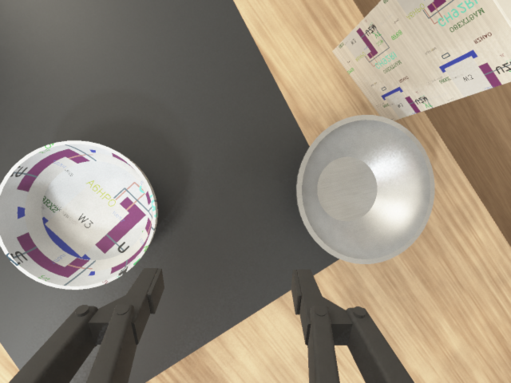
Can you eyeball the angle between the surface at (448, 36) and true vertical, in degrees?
Approx. 0 degrees
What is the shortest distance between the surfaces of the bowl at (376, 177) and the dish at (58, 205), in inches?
Approx. 4.3 inches
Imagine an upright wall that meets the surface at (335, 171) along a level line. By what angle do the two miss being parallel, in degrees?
Approx. 90 degrees
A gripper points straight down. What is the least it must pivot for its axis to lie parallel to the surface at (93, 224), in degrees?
Approx. 90 degrees
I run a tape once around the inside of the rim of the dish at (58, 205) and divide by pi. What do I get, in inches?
Approx. 3.9 inches
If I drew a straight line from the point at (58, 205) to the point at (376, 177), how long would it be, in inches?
Approx. 11.0 inches
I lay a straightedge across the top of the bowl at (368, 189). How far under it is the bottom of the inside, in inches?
Approx. 1.4 inches
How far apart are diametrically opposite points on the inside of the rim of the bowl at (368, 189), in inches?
Approx. 4.6 inches
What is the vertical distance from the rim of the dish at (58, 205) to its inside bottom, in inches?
Approx. 1.4 inches
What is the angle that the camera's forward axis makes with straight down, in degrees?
Approx. 10 degrees
